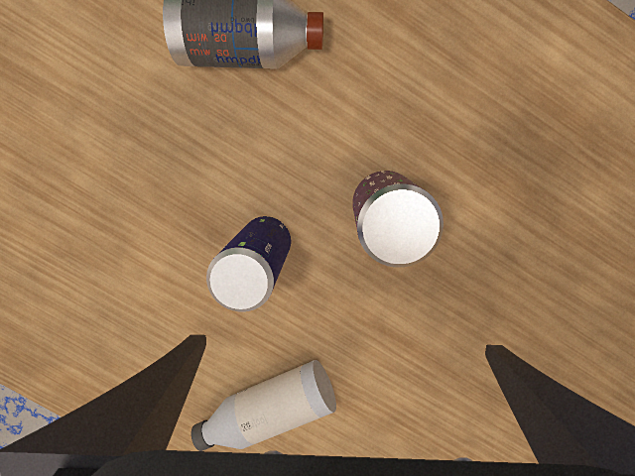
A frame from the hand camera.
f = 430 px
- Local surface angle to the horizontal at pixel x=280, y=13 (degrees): 39
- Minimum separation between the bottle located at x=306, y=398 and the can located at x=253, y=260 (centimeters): 11
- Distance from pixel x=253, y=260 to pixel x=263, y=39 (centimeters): 18
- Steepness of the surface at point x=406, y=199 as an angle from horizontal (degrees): 0
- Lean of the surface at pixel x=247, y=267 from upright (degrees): 90
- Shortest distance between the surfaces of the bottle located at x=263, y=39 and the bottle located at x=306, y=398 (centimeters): 30
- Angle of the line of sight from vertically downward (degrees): 14
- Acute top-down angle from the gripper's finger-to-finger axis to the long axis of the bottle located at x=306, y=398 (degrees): 28
